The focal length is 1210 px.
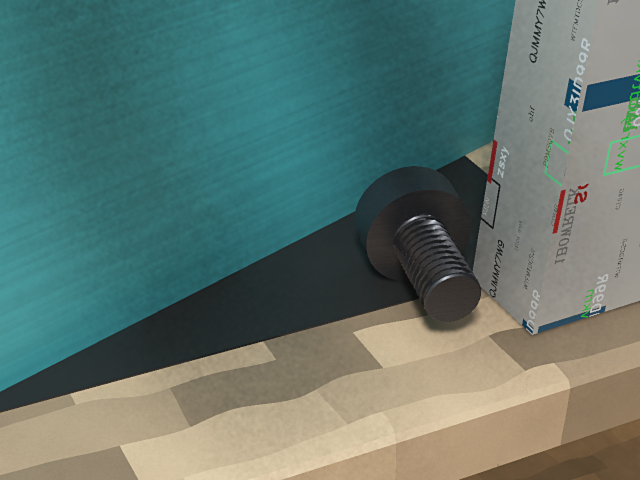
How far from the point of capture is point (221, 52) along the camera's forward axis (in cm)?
37.4

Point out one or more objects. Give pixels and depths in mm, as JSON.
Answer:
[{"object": "bolt", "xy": [420, 238], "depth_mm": 404}]

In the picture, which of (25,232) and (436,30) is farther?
(436,30)

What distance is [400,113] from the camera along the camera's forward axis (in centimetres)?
46.0

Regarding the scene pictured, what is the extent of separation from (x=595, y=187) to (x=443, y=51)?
0.348ft

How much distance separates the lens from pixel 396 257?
421 millimetres

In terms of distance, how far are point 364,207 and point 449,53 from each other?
0.085 metres

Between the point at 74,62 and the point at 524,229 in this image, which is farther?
the point at 524,229

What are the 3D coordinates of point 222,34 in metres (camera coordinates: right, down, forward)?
(-0.030, -0.063, 0.371)

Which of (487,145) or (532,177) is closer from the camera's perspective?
(532,177)

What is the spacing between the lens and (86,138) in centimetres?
34.9

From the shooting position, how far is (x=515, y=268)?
406 mm

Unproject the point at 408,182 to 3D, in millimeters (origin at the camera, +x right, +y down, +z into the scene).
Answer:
(30, -20, 412)

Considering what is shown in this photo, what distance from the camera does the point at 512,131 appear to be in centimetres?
39.0

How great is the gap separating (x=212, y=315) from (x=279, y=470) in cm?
7.5

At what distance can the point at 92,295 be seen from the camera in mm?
379

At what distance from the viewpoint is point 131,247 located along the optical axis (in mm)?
382

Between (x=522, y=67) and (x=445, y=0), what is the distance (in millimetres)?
82
